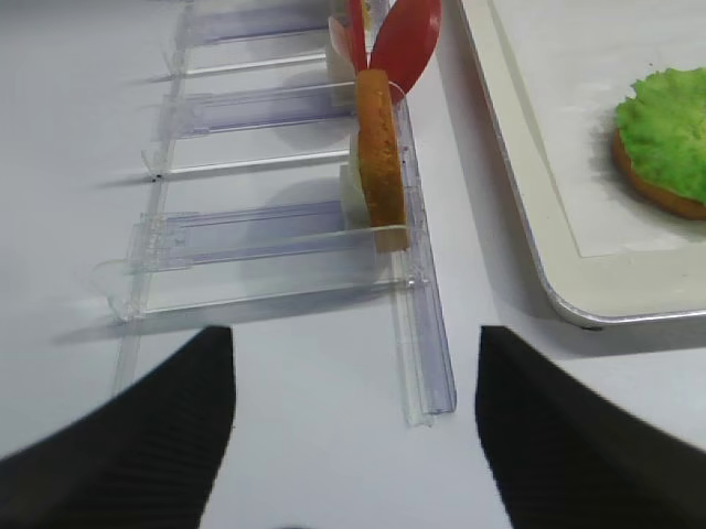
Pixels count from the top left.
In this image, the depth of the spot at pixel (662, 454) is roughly 3 inches.
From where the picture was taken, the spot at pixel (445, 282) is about 12 inches away.
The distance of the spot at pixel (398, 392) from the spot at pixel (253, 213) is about 6 inches.
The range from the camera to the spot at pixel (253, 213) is 14 inches.
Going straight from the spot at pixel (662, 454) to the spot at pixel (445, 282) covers 10 inches.
